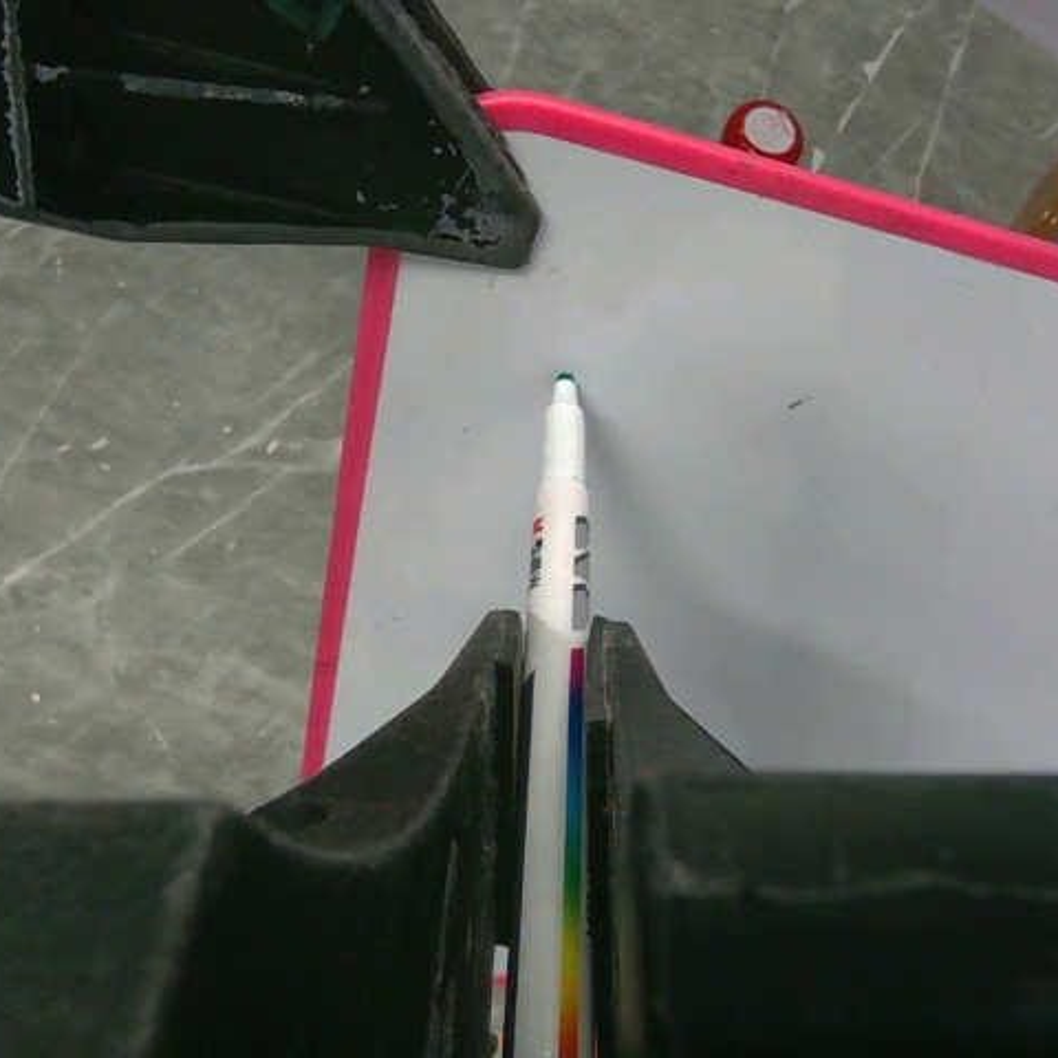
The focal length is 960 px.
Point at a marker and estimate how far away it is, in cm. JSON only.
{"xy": [549, 1012], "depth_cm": 10.0}
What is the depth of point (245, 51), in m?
0.14
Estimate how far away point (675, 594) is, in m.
0.23
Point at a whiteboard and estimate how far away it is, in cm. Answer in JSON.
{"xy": [979, 552], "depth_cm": 22.2}
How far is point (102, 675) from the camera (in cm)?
36.4
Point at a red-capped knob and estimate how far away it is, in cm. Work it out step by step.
Position in the image: (752, 122)
Edge pixels: (731, 118), (803, 139)
Size in the image = sqrt((803 - 731)**2 + (139 - 118)**2) = 75 px
Actual size ~ 3.2 cm
Distance from the camera = focal length * actual size / size in the image = 960 * 3.2 / 75 = 41.0 cm
